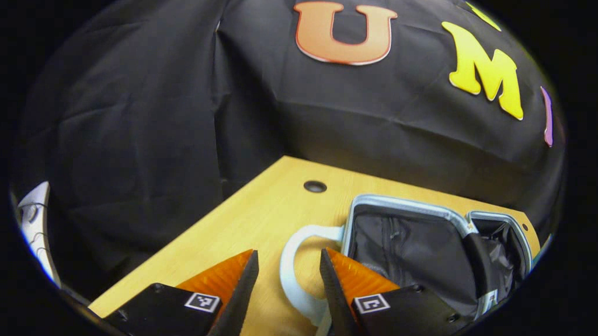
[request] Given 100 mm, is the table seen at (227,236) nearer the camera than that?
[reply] no
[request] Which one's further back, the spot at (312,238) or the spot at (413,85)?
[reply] The spot at (413,85) is the farther one.
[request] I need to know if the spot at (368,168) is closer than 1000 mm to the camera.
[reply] yes
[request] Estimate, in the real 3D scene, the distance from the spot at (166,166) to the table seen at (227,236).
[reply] Roughly 369 mm in a straight line.
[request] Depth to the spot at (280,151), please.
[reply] The spot at (280,151) sits about 567 mm away.
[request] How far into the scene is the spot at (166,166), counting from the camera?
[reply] Estimated at 441 mm.
